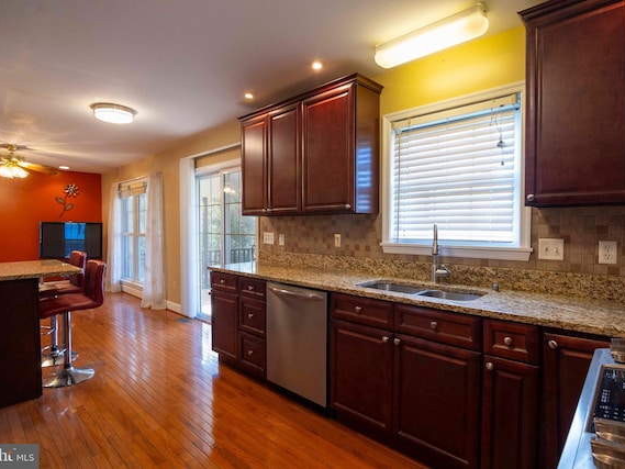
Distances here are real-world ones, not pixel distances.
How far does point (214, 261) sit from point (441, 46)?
12.1 feet

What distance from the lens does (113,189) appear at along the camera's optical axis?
6.60 m

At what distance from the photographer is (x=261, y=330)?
9.07 ft

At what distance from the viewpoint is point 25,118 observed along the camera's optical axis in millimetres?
3732

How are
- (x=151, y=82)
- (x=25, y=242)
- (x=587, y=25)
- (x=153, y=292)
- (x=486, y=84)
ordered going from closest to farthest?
(x=587, y=25), (x=486, y=84), (x=151, y=82), (x=153, y=292), (x=25, y=242)

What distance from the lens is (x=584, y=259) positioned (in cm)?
184

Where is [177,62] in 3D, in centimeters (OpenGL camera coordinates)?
(-95, 121, -251)

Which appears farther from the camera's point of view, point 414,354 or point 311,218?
point 311,218

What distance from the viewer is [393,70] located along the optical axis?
2612 millimetres

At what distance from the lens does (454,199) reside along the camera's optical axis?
2.37 m

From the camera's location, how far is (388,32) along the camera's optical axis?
2.13 meters

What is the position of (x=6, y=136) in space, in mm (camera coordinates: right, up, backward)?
(-3833, 1223, -4480)

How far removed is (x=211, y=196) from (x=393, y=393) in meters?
3.56

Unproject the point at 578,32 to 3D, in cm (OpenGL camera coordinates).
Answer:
(121, 92, -162)

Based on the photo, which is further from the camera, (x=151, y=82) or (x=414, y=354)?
(x=151, y=82)

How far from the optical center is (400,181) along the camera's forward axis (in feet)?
8.60

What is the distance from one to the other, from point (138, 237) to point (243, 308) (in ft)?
13.6

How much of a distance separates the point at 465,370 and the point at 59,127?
476cm

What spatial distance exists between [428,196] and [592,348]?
136 centimetres

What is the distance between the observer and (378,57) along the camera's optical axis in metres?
2.25

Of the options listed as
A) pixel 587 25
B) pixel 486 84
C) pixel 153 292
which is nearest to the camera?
pixel 587 25

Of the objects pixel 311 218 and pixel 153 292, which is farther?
pixel 153 292

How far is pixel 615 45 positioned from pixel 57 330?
472cm
